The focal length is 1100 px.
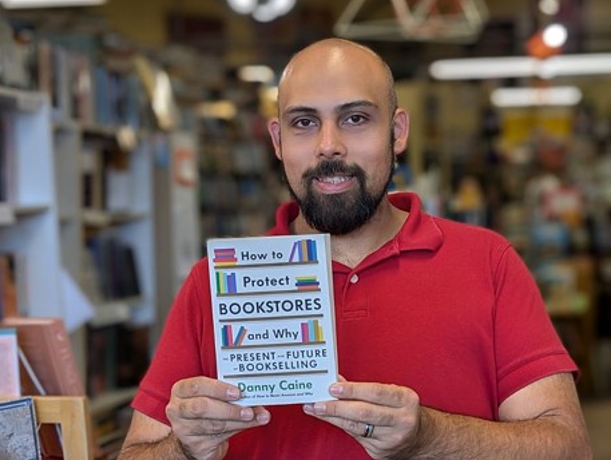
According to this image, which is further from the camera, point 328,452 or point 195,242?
point 195,242

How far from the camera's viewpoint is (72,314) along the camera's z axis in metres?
3.79

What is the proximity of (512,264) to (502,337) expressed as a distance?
0.16m

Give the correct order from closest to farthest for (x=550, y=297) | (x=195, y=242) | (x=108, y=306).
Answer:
(x=108, y=306), (x=195, y=242), (x=550, y=297)

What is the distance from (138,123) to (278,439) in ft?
12.1

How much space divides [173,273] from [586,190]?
33.0 ft

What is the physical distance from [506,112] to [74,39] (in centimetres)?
1058

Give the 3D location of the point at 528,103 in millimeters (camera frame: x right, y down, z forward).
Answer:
(3121, -1768, 15193)

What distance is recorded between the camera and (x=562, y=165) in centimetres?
1387

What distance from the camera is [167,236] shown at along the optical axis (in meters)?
5.45

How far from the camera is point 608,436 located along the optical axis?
8373 mm

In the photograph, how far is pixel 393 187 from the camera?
4071 mm

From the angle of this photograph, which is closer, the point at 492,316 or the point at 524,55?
the point at 492,316

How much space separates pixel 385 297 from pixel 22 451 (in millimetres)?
819

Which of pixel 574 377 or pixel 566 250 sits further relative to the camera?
pixel 566 250

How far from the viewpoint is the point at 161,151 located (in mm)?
5361

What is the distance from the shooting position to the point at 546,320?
205 cm

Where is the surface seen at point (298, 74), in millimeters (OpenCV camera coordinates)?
(-12, -288, 2035)

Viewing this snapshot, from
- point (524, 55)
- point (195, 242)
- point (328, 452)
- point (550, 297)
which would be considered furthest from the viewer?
point (524, 55)

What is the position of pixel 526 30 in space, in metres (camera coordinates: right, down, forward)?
(2.59, -2.34, 12.75)

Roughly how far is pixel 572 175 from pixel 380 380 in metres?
13.0

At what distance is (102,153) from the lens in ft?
16.7

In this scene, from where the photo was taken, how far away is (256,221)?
8.07 metres
